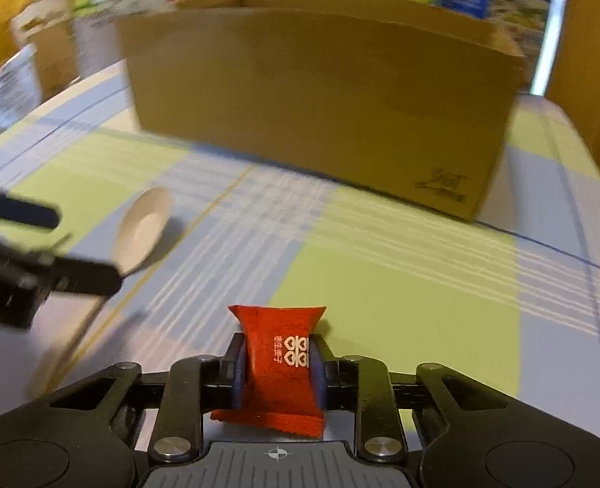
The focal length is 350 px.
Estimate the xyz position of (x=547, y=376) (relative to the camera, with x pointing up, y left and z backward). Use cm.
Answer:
(-7.2, -14.2, -15.8)

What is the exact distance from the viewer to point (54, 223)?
0.206m

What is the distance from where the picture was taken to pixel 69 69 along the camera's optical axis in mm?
935

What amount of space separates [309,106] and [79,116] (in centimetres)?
32.8

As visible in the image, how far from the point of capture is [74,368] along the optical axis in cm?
15.2

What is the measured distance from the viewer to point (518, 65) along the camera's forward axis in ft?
0.532

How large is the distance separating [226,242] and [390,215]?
0.117 metres

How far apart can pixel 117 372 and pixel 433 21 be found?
16.62 inches

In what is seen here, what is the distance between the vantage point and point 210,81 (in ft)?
0.864

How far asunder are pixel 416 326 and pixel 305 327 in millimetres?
77

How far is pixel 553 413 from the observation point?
0.141 meters

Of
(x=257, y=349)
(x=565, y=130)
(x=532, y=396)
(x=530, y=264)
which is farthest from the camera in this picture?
(x=565, y=130)

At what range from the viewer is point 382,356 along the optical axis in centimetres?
17.0

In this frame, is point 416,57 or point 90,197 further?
point 90,197

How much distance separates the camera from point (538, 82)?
50.9 centimetres

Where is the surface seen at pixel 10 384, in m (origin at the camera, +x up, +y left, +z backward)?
(-0.076, 0.157, -0.138)

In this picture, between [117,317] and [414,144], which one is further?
[414,144]
